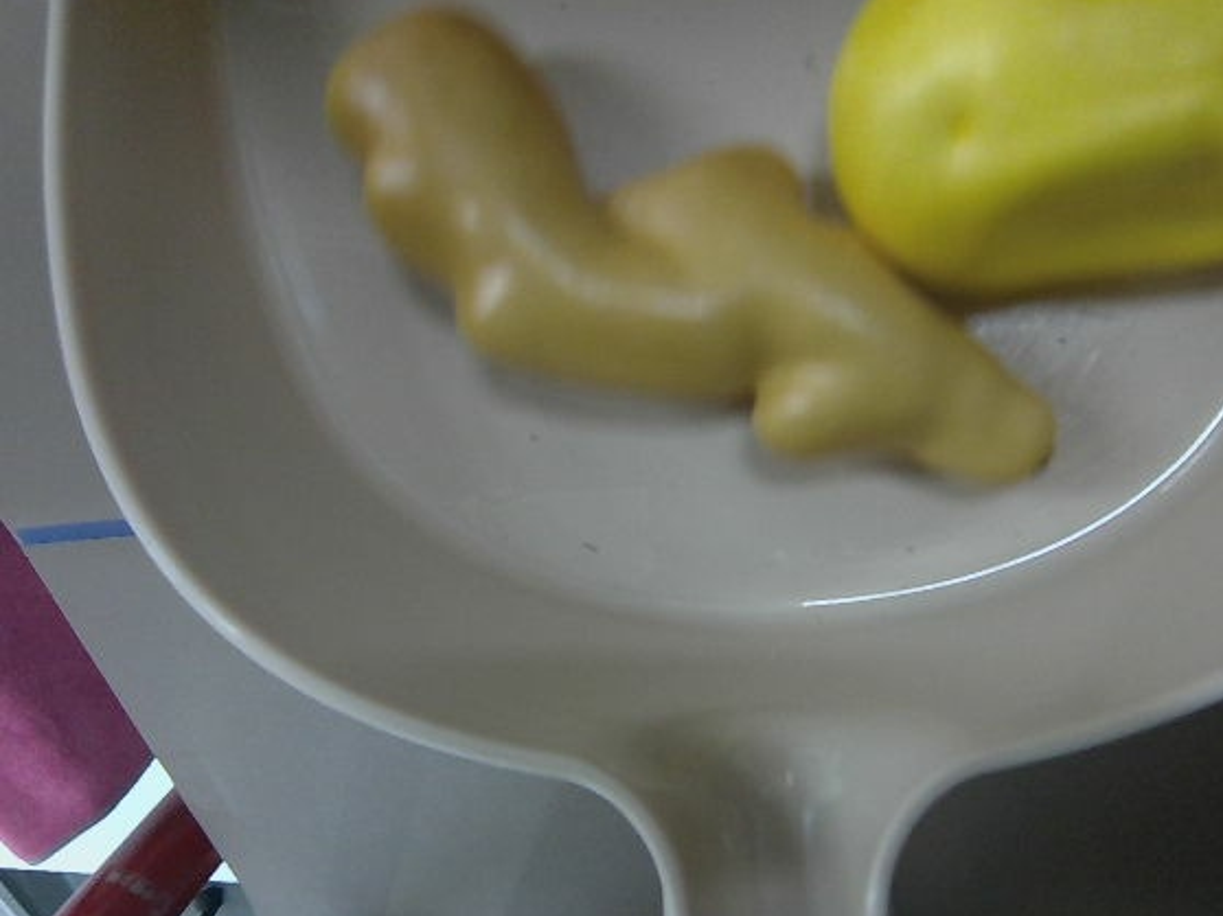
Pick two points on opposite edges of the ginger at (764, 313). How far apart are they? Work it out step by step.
Real size ≈ 13.7 cm
Edges: (329, 119), (1051, 442)
Apparent size = √((1051 − 329)² + (442 − 119)²) = 791 px
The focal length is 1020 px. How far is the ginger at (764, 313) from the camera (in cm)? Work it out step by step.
Distance from the camera = focal length × real size / apparent size = 1020 × 13.7 / 791 = 17.7 cm
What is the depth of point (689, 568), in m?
0.193
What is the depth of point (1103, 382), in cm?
18.2
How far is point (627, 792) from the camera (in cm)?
14.6
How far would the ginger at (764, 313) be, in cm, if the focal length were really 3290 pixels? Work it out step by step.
Distance from the camera = focal length × real size / apparent size = 3290 × 13.7 / 791 = 57.0 cm
